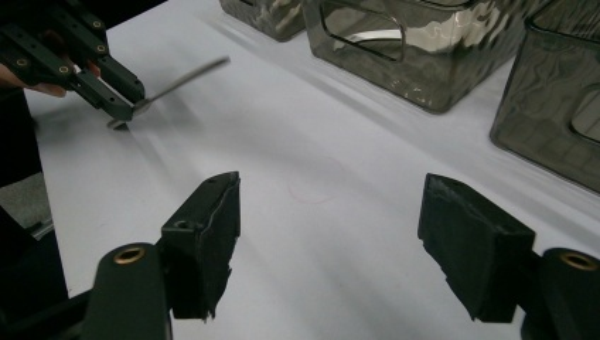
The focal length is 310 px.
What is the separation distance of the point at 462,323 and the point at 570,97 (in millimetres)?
116

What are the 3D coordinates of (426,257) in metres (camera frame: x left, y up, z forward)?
(-0.066, -0.045, 0.159)

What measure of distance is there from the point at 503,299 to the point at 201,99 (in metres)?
0.287

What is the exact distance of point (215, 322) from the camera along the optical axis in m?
0.163

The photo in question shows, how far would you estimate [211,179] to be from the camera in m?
0.095

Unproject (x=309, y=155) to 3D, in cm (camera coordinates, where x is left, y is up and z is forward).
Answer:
(-0.7, 1.1, 22.2)

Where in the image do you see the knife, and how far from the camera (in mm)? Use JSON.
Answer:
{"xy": [198, 74], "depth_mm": 330}

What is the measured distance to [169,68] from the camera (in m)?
0.354

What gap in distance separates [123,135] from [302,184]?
0.193 m

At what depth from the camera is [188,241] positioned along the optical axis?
0.066 m

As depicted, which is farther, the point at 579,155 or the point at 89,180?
the point at 89,180

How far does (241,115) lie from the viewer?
269 millimetres

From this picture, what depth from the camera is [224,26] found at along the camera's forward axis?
1.281ft

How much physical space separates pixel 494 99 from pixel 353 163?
0.111m

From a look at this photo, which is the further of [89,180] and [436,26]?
[89,180]

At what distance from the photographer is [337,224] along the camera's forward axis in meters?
0.183

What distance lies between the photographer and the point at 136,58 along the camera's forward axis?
389mm

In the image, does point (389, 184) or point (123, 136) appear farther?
point (123, 136)
